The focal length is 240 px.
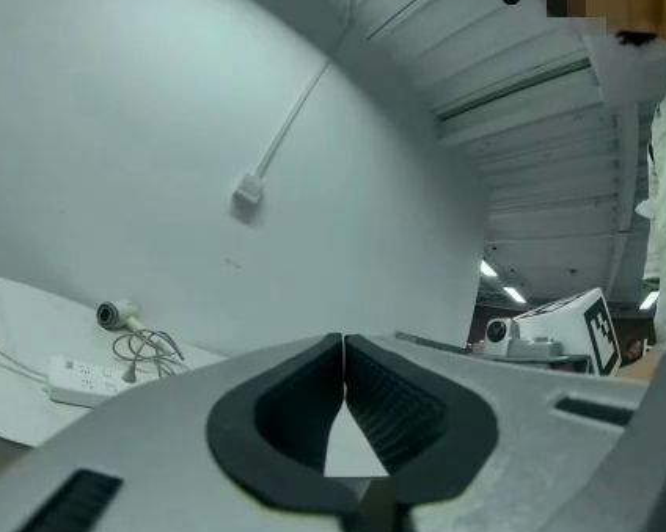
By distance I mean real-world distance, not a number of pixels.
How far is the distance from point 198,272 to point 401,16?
5.445ft

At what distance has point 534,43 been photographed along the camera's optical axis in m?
0.682

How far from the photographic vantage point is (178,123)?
2.120 feet

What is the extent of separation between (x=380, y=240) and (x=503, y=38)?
138.6 centimetres

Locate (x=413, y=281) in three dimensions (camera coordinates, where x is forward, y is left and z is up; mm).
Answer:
(1390, -483, -103)

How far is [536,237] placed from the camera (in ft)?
8.582

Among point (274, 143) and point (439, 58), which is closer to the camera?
point (274, 143)

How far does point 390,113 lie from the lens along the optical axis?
121.0 cm

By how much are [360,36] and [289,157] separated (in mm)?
1030

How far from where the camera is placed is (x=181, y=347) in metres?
0.692

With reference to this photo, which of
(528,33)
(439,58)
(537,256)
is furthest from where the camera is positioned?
(537,256)

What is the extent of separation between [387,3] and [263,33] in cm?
75.5

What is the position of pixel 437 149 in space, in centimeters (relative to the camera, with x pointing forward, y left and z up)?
(149.8, -76.8, 83.3)

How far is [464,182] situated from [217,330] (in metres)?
2.006

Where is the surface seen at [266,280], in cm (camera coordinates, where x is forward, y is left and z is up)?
(88.7, 25.0, -5.7)

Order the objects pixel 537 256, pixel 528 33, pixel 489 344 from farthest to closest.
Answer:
pixel 537 256, pixel 528 33, pixel 489 344

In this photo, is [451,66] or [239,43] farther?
[451,66]

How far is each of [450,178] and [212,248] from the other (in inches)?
65.59

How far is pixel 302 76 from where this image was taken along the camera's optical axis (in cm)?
87.8

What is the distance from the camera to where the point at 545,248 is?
2747mm

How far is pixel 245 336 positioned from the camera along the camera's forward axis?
855mm

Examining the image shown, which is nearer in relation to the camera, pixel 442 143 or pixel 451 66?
pixel 451 66

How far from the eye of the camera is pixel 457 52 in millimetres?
964
